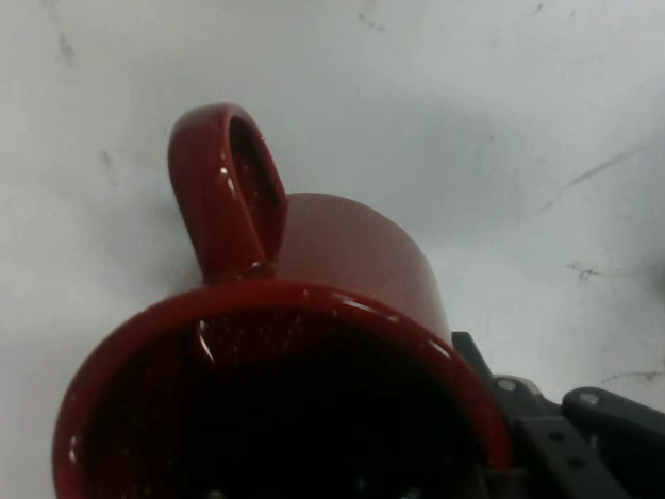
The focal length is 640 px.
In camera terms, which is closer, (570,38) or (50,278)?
(570,38)

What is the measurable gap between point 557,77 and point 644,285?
3.44 inches

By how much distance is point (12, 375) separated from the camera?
0.283 meters

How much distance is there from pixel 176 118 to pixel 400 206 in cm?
9.6

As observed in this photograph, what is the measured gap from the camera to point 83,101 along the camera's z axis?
261mm

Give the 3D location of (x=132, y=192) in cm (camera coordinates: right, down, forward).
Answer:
(-8.2, -2.4, 26.5)

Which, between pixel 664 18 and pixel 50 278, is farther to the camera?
pixel 50 278

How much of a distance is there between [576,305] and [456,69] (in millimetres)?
103

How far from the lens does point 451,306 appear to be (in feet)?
0.850

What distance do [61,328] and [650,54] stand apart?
0.258 metres

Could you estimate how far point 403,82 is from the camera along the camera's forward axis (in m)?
0.249

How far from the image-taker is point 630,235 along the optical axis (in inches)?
9.79

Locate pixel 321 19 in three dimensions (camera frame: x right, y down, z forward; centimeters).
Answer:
(-0.4, -8.9, 24.9)

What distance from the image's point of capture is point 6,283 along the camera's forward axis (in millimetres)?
276

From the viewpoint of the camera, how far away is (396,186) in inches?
10.02

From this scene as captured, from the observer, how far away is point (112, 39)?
0.840ft
